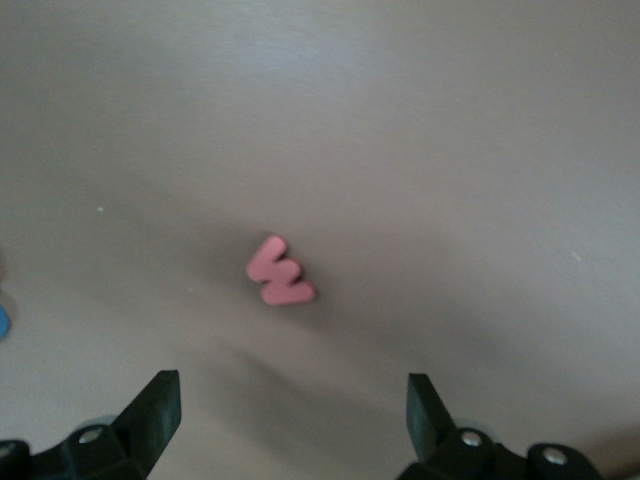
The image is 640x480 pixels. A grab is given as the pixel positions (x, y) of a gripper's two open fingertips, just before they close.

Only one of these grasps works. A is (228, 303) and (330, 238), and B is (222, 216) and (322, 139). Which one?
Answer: A

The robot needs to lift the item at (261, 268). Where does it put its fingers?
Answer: [[241, 294], [318, 252]]

